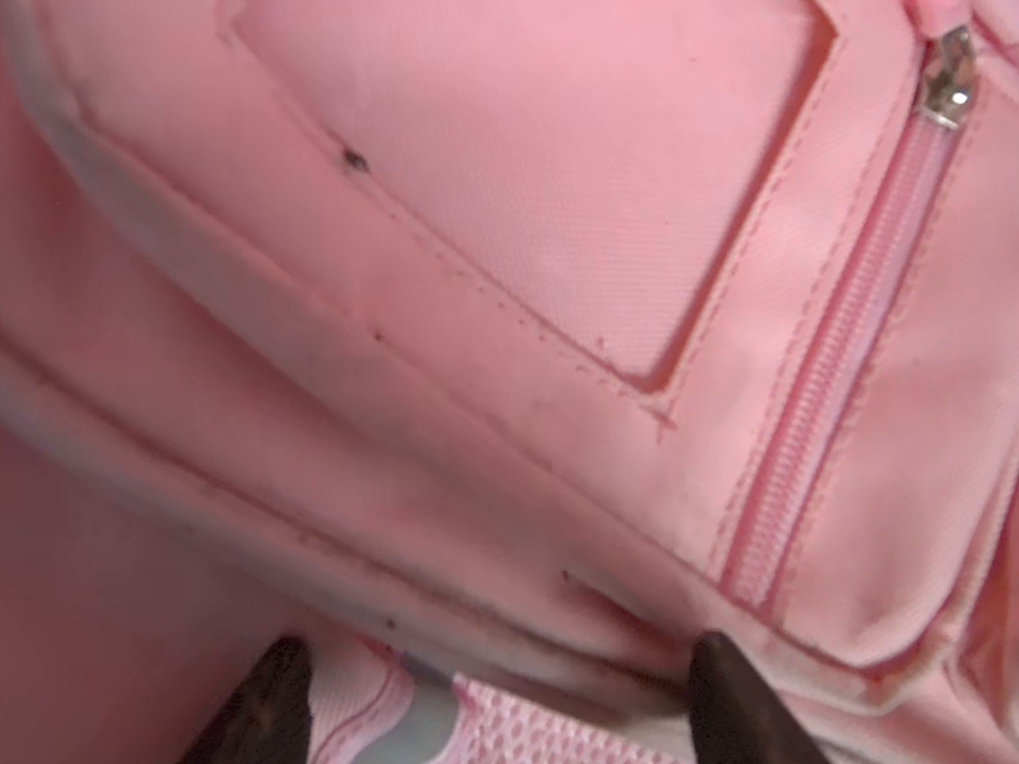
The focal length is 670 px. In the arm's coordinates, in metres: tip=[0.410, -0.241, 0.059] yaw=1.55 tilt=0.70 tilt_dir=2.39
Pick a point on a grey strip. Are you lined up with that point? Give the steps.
Grey strip: at (410, 745)
Going straight down, the gripper lands at: (488, 675)
Gap right in the picture ~ -0.008 m
Gap up in the picture ~ -0.012 m
Picture right, in the arm's axes = (cos(yaw), sin(yaw)) = (cos(1.55), sin(1.55)) = (0.021, 1.000)
Picture up, in the arm's axes = (-sin(yaw), cos(yaw)) = (-1.000, 0.021)
Move = gap right * picture right + gap up * picture up = -0.008 * (0.021, 1.000) + (-0.012) * (-1.000, 0.021) = (0.012, -0.008) m
Target = tip + move = (0.410, -0.241) + (0.012, -0.008) = (0.422, -0.249) m
Length of the move = sqrt(0.012**2 + (-0.008)**2) = 0.014 m
Lined up (within 0.02 m)? 0.014 < 0.02, so yes
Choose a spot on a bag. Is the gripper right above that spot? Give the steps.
Bag: at (504, 194)
Going straight down, the gripper lands at: (488, 675)
Gap right in the picture ~ -0.001 m
Gap up in the picture ~ 0.062 m
Picture right, in the arm's axes = (cos(yaw), sin(yaw)) = (cos(1.55), sin(1.55)) = (0.021, 1.000)
Picture up, in the arm's axes = (-sin(yaw), cos(yaw)) = (-1.000, 0.021)
Move = gap right * picture right + gap up * picture up = -0.001 * (0.021, 1.000) + 0.062 * (-1.000, 0.021) = (-0.062, 0.000) m
Target = tip + move = (0.410, -0.241) + (-0.062, 0.000) = (0.348, -0.241) m
Length of the move = sqrt((-0.062)**2 + 0.000**2) = 0.062 m
Lined up (within 0.02 m)? 0.062 >= 0.02, so no
